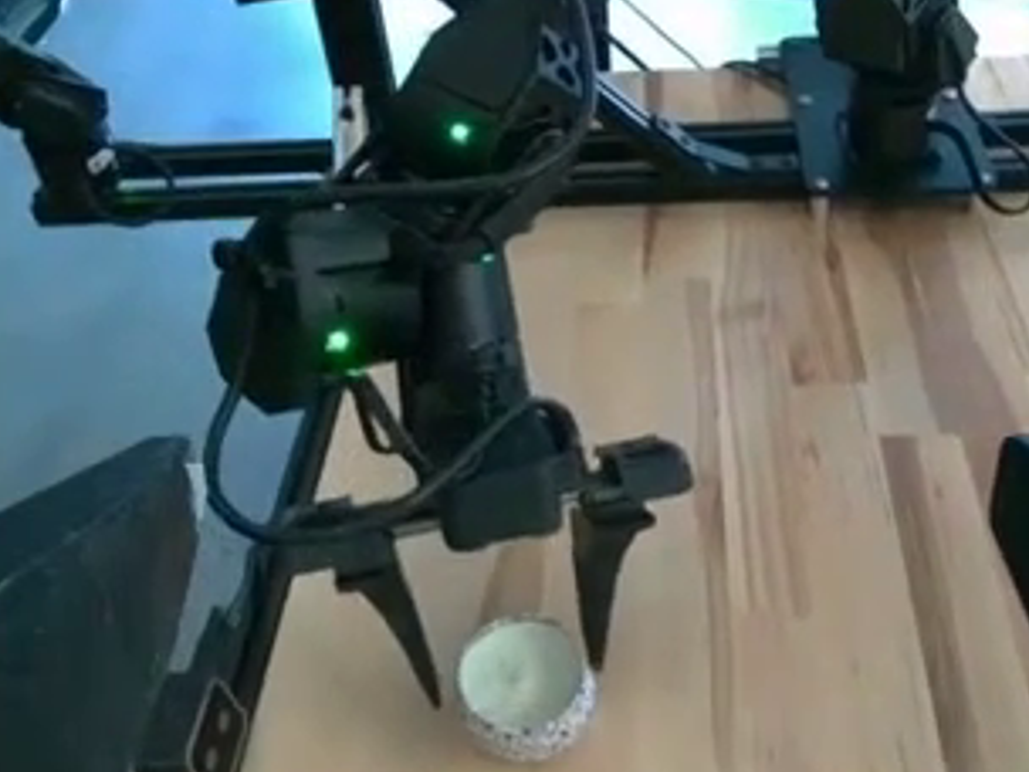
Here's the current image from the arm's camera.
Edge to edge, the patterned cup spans 6.1 cm.
